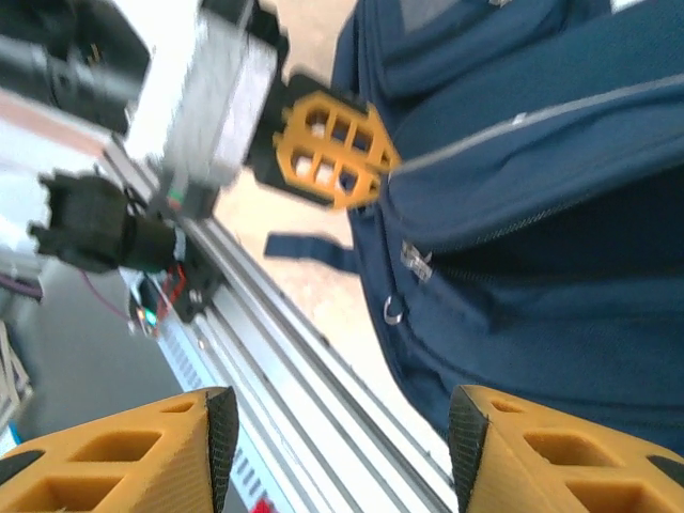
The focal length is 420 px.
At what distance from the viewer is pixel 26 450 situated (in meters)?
0.065

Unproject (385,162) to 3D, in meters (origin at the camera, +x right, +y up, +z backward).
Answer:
(0.019, 0.042, -0.191)

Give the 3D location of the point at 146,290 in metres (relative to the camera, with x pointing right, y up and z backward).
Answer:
(-0.242, -0.043, -0.511)

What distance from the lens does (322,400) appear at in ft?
1.126

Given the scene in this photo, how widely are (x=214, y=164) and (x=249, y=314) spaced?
324mm

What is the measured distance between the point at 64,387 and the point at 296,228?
1.471ft

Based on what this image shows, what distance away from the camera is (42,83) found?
16.0cm

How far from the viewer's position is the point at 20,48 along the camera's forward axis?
0.151 meters

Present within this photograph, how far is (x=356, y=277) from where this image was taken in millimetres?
353

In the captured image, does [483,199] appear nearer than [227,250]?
Yes

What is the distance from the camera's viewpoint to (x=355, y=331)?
0.341 meters

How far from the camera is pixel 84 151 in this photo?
696 mm

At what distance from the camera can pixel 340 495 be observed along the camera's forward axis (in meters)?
0.313

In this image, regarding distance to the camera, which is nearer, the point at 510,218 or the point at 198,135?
the point at 198,135

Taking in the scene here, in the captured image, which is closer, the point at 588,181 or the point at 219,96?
the point at 219,96

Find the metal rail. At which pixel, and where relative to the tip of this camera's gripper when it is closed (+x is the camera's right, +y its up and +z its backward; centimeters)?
[290,364], offset (-4.9, -6.2, -27.7)

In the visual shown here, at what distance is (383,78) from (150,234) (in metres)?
0.303

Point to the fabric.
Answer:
(534, 214)

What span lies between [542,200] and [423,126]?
11.1 cm
